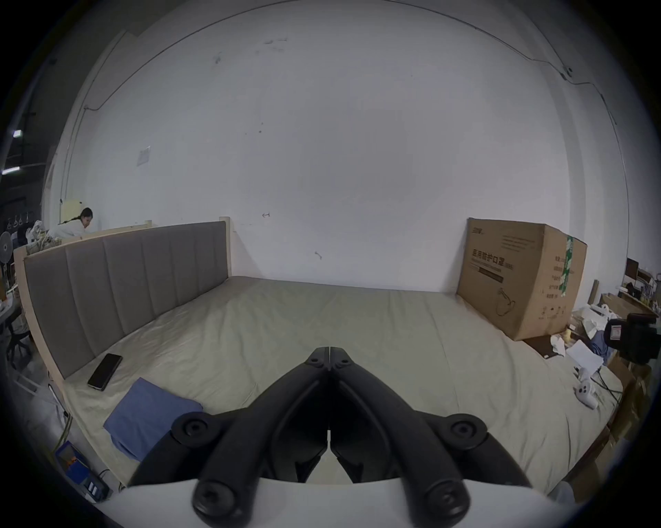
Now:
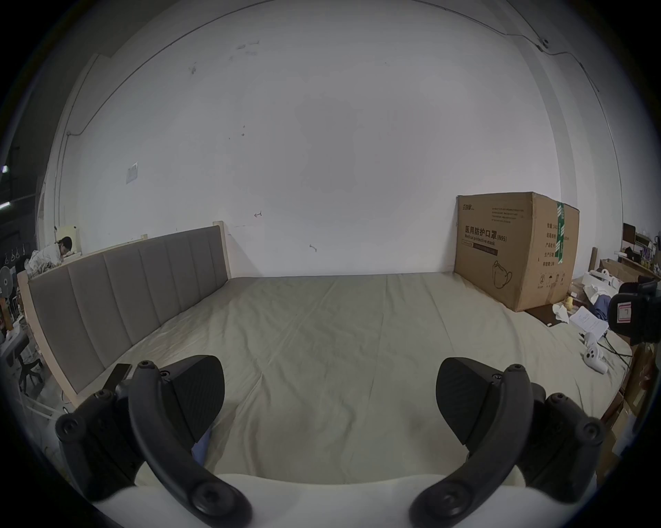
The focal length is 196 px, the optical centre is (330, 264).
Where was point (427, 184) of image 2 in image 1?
[440, 203]
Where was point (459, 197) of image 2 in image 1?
[469, 219]
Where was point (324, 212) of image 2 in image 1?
[333, 220]
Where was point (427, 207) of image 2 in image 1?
[437, 227]
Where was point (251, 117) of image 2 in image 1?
[270, 114]
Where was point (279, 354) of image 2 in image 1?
[275, 365]
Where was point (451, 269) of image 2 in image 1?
[454, 291]
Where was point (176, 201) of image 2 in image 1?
[185, 191]
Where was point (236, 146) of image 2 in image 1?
[251, 142]
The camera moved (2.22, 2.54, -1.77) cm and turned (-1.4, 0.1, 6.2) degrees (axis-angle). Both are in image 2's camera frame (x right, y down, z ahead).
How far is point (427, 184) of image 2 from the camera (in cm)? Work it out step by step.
Same point in image 1: (440, 203)
Lens distortion: too large to triangulate
Estimated depth ≈ 103.1 cm
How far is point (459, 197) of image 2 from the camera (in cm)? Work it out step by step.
Same point in image 1: (469, 219)
Lens distortion: too large to triangulate
Estimated depth ≈ 102.2 cm
